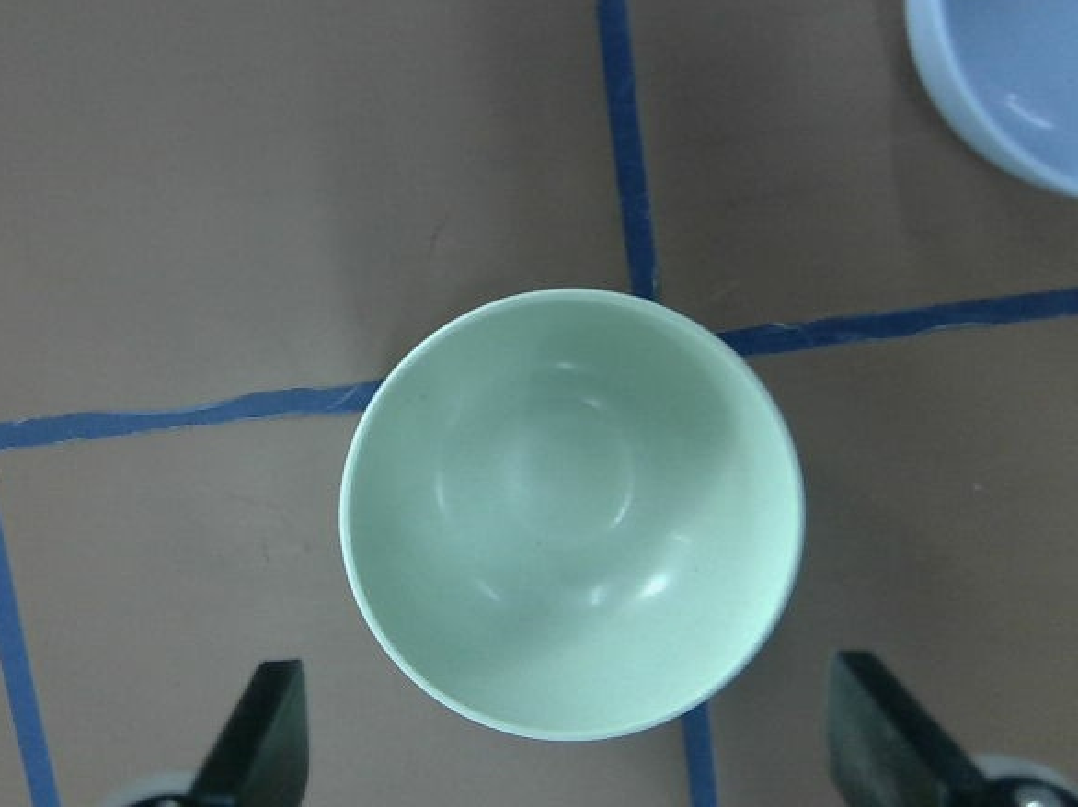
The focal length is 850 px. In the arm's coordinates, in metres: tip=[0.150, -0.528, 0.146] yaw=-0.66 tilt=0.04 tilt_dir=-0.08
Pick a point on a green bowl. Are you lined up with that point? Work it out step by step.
Green bowl: at (573, 493)
Spot straight below the gripper: (520, 500)
Offset right in the image ≈ 0.018 m
Offset up in the image ≈ 0.001 m
Image right, in the arm's axes = (cos(yaw), sin(yaw)) = (cos(-0.66), sin(-0.66)) = (0.790, -0.613)
Image up, in the arm's axes = (-sin(yaw), cos(yaw)) = (0.613, 0.790)
Move = offset right × image right + offset up × image up = 0.018 × (0.790, -0.613) + 0.001 × (0.613, 0.790) = (0.015, -0.010) m
New position = tip + move = (0.150, -0.528) + (0.015, -0.010) = (0.165, -0.538) m
Distance to move = √(0.015² + (-0.010)²) = 0.018 m
Lined up (within 0.02 m)? 0.018 < 0.02, so yes
